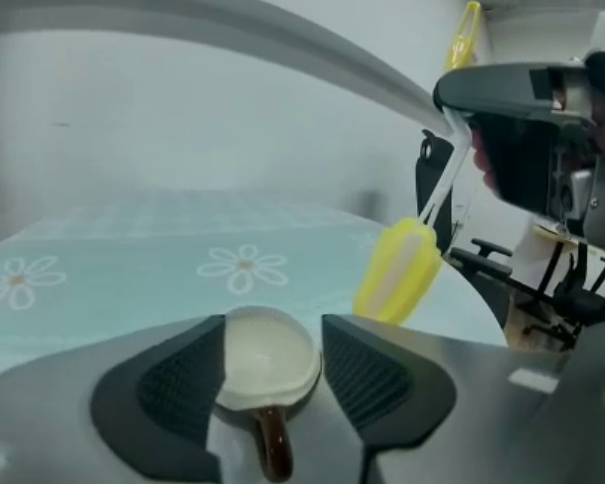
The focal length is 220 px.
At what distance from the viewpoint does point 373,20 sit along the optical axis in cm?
87.8

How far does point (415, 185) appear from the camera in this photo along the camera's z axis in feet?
6.338

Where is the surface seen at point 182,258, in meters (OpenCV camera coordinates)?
(-0.237, 0.038, 0.414)

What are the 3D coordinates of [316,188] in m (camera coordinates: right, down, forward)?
(0.086, -0.315, 1.298)

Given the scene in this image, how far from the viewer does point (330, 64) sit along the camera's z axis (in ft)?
3.391

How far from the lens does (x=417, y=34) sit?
3.642ft

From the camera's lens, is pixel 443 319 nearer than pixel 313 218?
Yes

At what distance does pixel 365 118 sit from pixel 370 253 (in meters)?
1.152

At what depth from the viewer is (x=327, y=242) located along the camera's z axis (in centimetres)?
60.3

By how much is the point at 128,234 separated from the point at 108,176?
492 millimetres

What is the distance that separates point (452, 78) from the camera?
0.401 ft

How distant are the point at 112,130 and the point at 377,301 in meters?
1.028

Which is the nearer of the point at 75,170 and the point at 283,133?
the point at 75,170

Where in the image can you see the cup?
[268, 356]

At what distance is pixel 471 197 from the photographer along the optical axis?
2558 mm

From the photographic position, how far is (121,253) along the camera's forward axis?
37.9cm

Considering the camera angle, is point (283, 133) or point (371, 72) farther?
point (371, 72)

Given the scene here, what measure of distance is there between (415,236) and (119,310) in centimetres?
36.7
